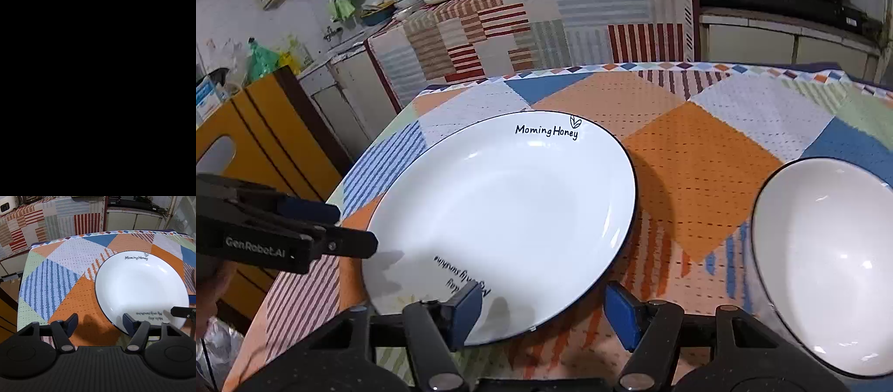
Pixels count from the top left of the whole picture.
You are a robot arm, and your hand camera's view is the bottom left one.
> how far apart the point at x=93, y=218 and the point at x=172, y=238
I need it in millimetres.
~803 mm.
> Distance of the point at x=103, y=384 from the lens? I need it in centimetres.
~3.6 cm.
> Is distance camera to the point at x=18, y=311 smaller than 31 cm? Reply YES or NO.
YES.
